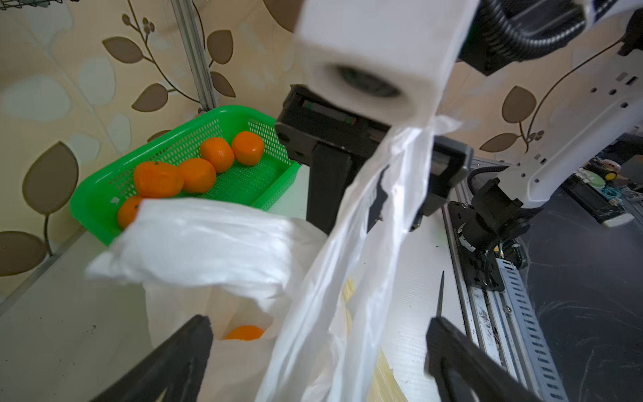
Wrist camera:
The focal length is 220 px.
Which is farther from the spot the photo was taken from, point column 543, row 106 or point column 511, row 336?
Answer:
point column 543, row 106
Could you estimate how far the basket located at column 97, row 205 is from the camera in m? Number only.
Answer:
0.371
How far from the camera would you say point column 181, row 91 is in m? Number only.
Answer:
0.626
Which is the far one, point column 467, row 269 or point column 533, row 187?
Answer:
point column 467, row 269
The basket located at column 97, row 205 is how far from point column 467, row 269 in m? Number only.
Answer:
0.665
How far away does point column 474, row 281 sit from the point where this was shot in m? Number only.
Answer:
0.417
Work out how far point column 76, row 60 is from the camera's viewpoint. (in m) Number only.
Answer:
0.384
